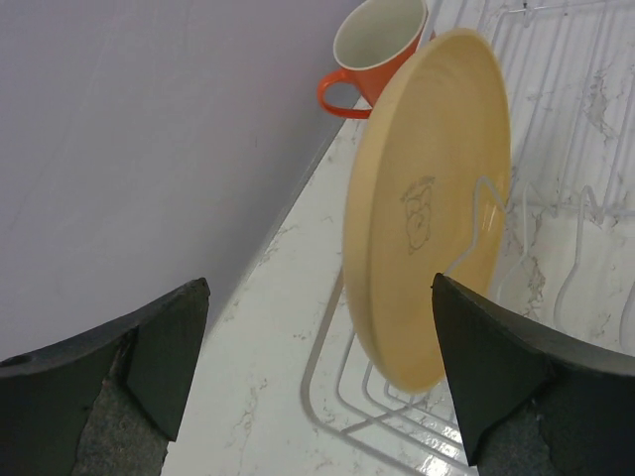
> How far to the left or right of where the gripper is pointing is the yellow-orange plate at column 422, row 213?
6.0 centimeters right
> Measured only along the gripper's pointing direction, how far away from the fingertips is the yellow-orange plate at column 422, row 213?
7.6 centimeters
